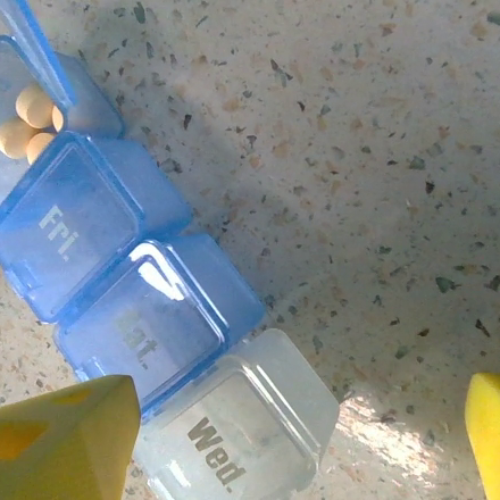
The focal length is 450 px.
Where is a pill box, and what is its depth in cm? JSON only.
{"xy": [94, 196], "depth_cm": 9.8}
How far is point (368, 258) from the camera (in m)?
0.10
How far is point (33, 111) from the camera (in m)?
0.11
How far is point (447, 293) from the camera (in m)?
0.10
